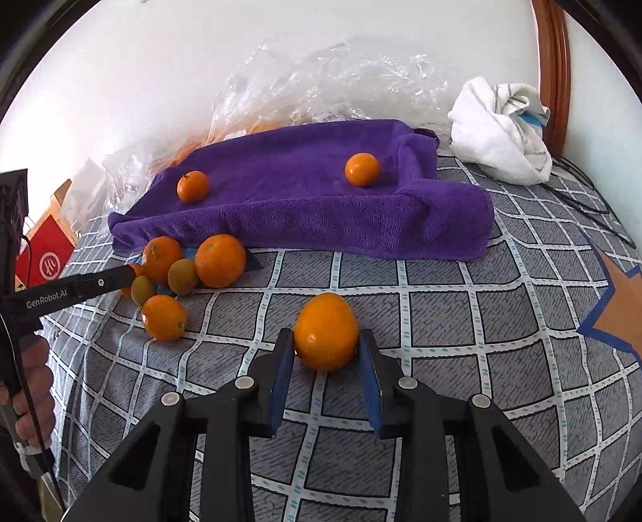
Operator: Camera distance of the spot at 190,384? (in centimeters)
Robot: 12.2 cm
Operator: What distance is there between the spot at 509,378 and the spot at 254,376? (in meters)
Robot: 0.122 m
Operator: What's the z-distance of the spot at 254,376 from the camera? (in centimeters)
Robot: 8.0 cm
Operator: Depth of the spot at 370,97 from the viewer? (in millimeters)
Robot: 324 mm
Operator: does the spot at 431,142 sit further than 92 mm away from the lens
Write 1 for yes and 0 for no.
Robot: 1
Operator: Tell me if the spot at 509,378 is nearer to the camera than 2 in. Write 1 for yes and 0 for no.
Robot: 0
